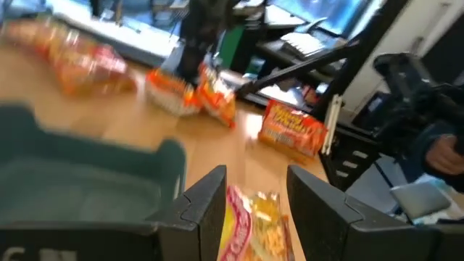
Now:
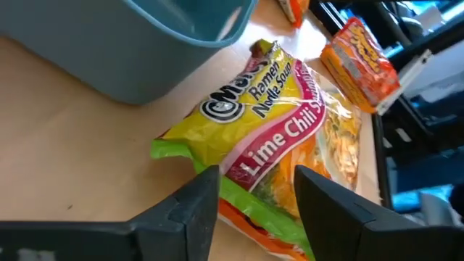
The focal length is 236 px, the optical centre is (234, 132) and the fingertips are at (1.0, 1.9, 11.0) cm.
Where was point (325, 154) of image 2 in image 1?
[260, 250]
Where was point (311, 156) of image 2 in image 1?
[252, 257]
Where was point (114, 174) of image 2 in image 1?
out of view
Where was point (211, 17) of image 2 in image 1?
[167, 175]
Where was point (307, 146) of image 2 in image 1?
[247, 252]
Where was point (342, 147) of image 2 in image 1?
[269, 238]
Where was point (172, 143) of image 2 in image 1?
out of view
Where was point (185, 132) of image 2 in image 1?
out of view
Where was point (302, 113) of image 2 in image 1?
[238, 232]
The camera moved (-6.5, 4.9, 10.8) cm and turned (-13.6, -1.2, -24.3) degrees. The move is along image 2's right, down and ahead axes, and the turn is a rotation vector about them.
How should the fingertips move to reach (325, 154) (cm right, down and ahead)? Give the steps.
Match in image 1: (260, 250)
Lens distortion: small
Corrected for the turn = (260, 250) rotated by (13.6, 1.2, 24.3) degrees = (227, 189)
Parallax in x = 227 - 325 = -98 px
Pixels from centre = 227 - 234 = -7 px
Depth = (focal length × move right - pixels from centre × move ahead) / parallax = (236 × (-6.5) - (-7) × 10.8) / (-98) = (-1534 - (-75.6)) / (-98) = -1458.4 / (-98) = 14.9 cm
Right of the camera = (x - centre x) × depth / focal length = (325 - 234) × 14.9 / 236 = 5.7 cm
Down from the camera = (y - centre y) × depth / focal length = (154 - 132) × 14.9 / 236 = 1.4 cm
From the fingertips = (right, down, depth) - fingertips = (5.7, 1.4, 14.9) - (1.0, 1.9, 11.0) = (4.7, -0.5, 3.9) cm
Is that point where the fingertips would close? no
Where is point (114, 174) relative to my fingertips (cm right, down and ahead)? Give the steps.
Match in image 1: out of view, so can't triangulate
Depth ≈ 13.6 cm
Right of the camera = (x - centre x) × depth / focal length = (114 - 234) × 13.6 / 236 = -6.9 cm
Down from the camera = (y - centre y) × depth / focal length = (174 - 132) × 13.6 / 236 = 2.4 cm
From the fingertips = (right, down, depth) - fingertips = (-6.9, 2.4, 13.6) - (1.0, 1.9, 11.0) = (-7.9, 0.5, 2.6) cm
Is that point where the fingertips would close? no
